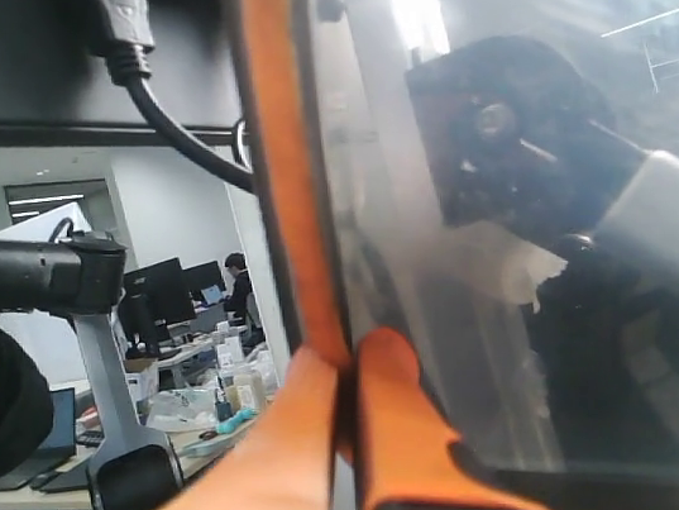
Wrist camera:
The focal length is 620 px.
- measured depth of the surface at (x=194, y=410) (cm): 178.3
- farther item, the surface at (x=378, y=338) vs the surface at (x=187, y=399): surface at (x=187, y=399)
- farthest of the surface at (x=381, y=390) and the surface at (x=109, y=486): surface at (x=109, y=486)
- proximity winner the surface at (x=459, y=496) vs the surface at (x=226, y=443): surface at (x=459, y=496)
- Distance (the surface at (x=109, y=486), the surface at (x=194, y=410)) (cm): 113.2
